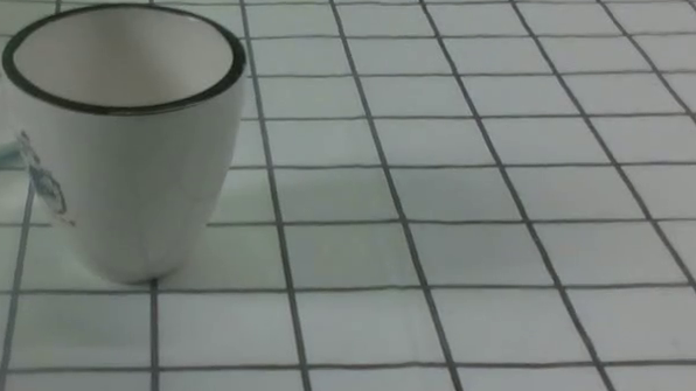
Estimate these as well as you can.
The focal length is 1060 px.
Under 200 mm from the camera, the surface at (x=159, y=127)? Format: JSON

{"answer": false}

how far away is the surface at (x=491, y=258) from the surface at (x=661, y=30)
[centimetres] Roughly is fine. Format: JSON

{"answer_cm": 22}

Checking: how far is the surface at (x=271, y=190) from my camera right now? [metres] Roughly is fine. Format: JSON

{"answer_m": 0.41}

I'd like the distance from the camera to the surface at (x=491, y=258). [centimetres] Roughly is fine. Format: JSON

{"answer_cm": 39}

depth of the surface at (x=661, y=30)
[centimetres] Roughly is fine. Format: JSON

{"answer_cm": 55}

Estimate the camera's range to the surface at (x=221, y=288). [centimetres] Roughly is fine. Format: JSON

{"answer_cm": 36}

